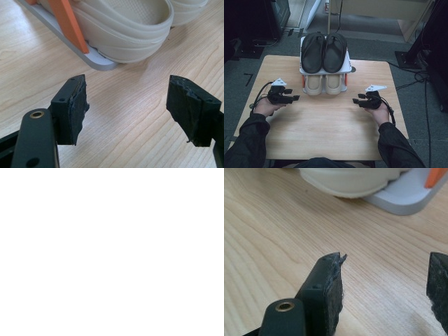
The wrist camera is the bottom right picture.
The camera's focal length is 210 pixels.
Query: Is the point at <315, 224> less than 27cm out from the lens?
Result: Yes
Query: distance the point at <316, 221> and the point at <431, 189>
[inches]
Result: About 4.1in
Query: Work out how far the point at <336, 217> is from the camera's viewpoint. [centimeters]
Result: About 19.8cm
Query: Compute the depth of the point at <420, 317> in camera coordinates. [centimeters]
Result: About 12.8cm
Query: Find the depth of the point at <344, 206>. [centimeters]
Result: About 20.3cm
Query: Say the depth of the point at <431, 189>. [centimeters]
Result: About 17.3cm
